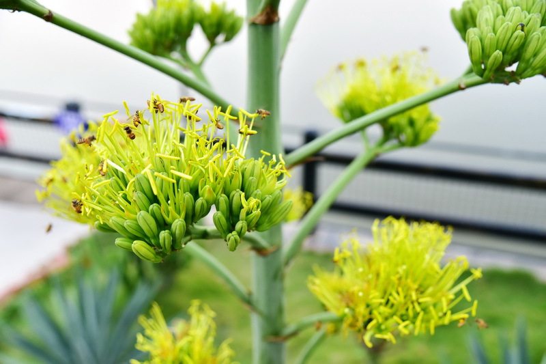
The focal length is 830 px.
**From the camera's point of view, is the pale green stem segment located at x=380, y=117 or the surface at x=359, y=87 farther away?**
The surface at x=359, y=87 is further.

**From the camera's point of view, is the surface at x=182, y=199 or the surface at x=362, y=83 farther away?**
The surface at x=362, y=83 is further.

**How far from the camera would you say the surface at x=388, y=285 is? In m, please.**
Estimated at 0.970 m.

